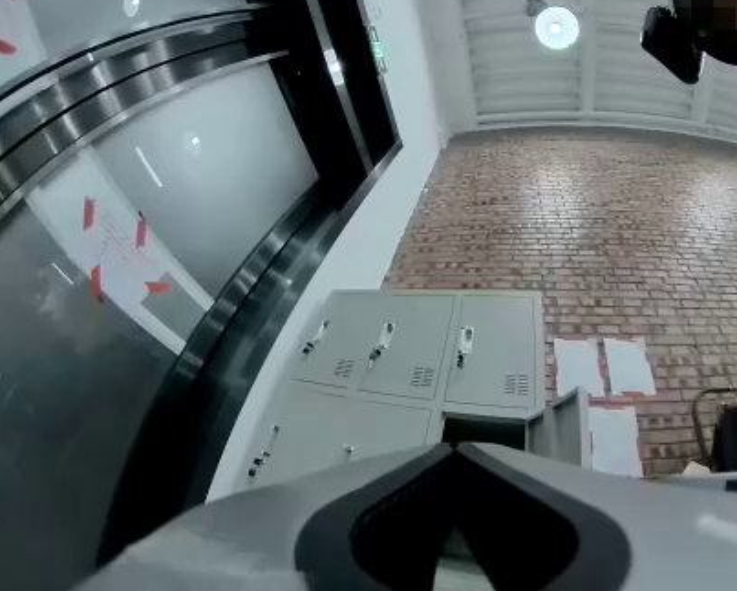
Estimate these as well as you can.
> Camera distance of the spot at <520, 200> in centimetres? Tell me briefly.
The camera is 182 cm from the spot at <520, 200>.
> What is the depth value of the spot at <555, 97> in centimetres? Tell me briefly.
Its depth is about 255 cm.
> The lockers at <419, 350> to the spot at <520, 200>, how far in centimetres? Tell me briefly.
Somewhere around 163 cm.
